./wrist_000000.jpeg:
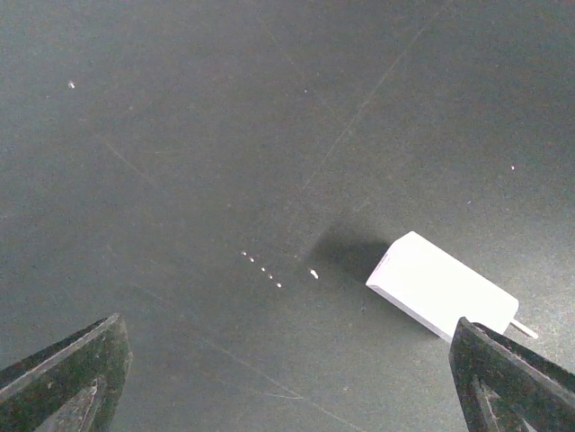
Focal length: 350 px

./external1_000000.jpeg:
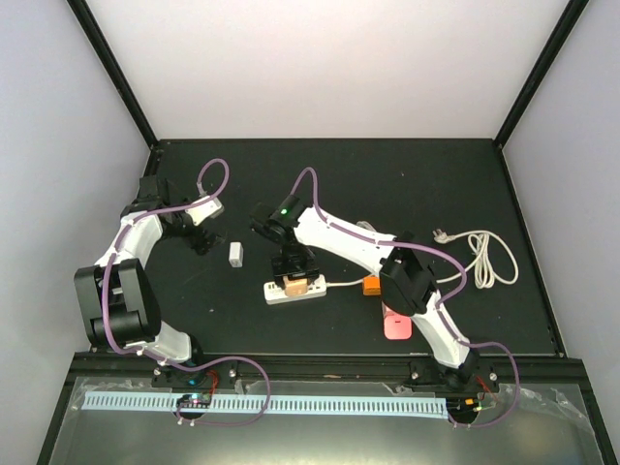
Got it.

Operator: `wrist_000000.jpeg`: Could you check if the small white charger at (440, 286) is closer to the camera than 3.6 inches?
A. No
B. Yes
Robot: A. No
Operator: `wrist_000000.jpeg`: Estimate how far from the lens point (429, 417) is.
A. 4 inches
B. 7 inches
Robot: B. 7 inches
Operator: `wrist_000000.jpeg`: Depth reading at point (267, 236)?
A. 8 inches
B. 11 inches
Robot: A. 8 inches
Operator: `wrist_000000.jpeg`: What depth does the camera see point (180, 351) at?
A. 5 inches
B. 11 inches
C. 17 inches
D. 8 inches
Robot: D. 8 inches
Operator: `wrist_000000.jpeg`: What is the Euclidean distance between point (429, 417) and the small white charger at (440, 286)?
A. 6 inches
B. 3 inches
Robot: B. 3 inches
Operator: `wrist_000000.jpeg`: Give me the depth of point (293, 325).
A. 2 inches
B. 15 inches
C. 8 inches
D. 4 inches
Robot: C. 8 inches
